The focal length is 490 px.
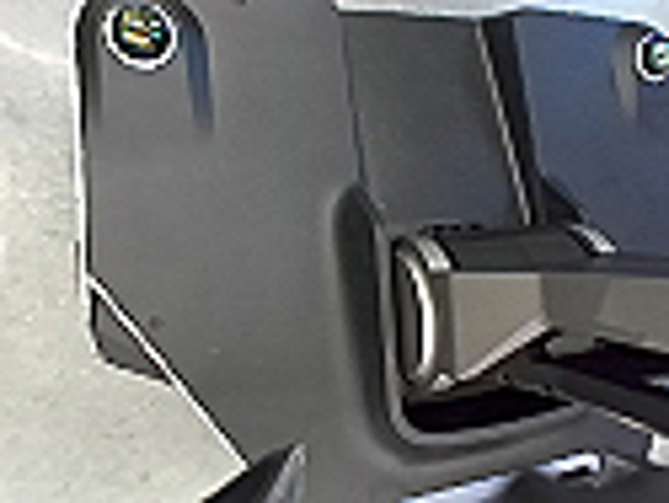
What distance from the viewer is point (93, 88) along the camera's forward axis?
1.287 feet

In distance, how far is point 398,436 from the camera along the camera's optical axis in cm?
38.9

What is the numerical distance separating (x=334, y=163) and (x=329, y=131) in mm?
30

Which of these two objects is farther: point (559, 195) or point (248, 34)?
point (559, 195)

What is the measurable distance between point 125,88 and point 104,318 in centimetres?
18.2

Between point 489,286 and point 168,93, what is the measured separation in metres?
0.296

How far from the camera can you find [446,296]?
13.32 inches

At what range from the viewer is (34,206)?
2.144 ft

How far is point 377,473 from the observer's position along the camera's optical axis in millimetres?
398

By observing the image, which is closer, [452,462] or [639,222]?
[452,462]

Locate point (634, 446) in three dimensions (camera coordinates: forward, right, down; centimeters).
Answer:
(47.7, 30.8, 20.1)

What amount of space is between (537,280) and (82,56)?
1.233 feet

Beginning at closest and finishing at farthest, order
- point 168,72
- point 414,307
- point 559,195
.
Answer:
point 414,307, point 168,72, point 559,195

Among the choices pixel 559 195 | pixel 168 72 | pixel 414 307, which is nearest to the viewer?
pixel 414 307

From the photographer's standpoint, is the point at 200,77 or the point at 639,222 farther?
the point at 639,222

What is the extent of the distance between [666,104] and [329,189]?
426 mm

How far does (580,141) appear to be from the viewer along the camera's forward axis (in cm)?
50.6

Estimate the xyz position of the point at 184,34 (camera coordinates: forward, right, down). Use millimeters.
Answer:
(412, -123, -180)

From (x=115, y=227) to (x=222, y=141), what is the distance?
108mm

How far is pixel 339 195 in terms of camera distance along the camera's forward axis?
1.380 ft

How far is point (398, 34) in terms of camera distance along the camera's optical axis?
1.706 ft

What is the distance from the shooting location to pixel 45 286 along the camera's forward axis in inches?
25.62

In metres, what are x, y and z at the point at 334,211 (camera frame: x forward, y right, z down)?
(0.415, 0.001, -0.034)
